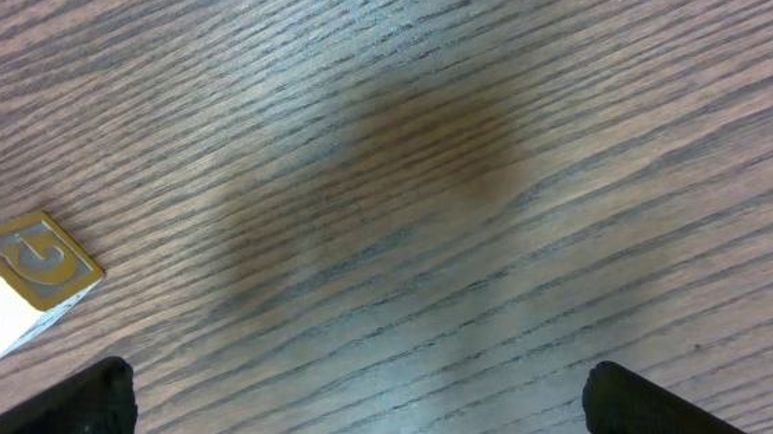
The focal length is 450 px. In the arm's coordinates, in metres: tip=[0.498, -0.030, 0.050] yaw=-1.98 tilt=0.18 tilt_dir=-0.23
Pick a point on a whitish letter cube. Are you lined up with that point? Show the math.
Whitish letter cube: at (15, 273)
Where the gripper would land: (376, 283)
Error right in the image ≈ -0.100 m
Error up in the image ≈ 0.012 m
Image right, in the arm's axes = (cos(yaw), sin(yaw)) = (cos(-1.98), sin(-1.98)) = (-0.398, -0.917)
Image up, in the arm's axes = (-sin(yaw), cos(yaw)) = (0.917, -0.398)
Move = error right · image right + error up · image up = -0.100 · (-0.398, -0.917) + 0.012 · (0.917, -0.398) = (0.051, 0.087) m
Target = tip + move = (0.498, -0.030) + (0.051, 0.087) = (0.549, 0.057) m
Distance to move = √(0.051² + 0.087²) = 0.101 m
Lined up (within 0.02 m)? 0.101 ≥ 0.02, so no
